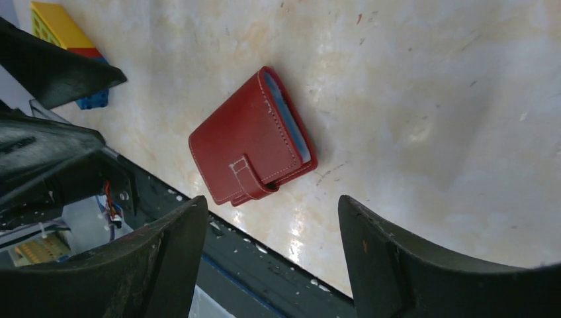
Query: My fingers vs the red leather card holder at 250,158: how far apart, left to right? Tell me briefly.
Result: Roughly 0.7 inches left for the red leather card holder at 250,158.
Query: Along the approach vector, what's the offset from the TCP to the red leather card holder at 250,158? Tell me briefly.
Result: That'd be 2.2 inches.
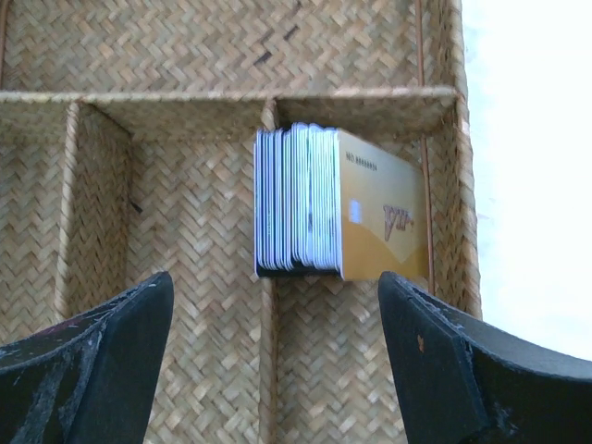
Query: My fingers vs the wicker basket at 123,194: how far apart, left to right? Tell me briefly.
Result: Roughly 3.3 inches left for the wicker basket at 123,194.
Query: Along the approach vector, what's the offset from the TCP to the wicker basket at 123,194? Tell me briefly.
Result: That'd be 2.9 inches.
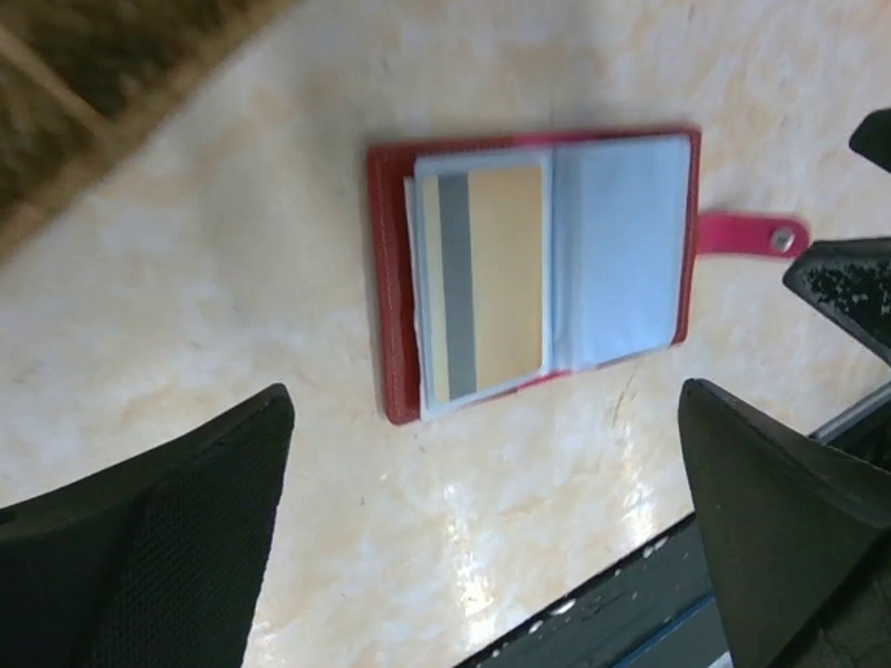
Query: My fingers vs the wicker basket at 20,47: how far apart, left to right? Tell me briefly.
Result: Roughly 4.8 inches left for the wicker basket at 20,47.
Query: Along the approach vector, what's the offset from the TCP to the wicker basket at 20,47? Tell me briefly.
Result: That'd be 3.2 inches.
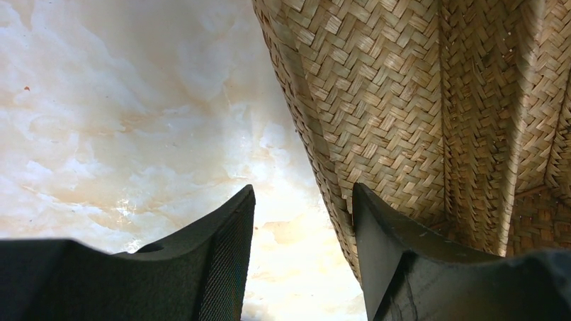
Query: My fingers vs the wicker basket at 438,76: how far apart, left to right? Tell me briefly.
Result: Roughly 2.9 inches right for the wicker basket at 438,76.
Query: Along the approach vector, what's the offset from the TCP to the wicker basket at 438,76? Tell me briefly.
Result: That'd be 2.4 inches.
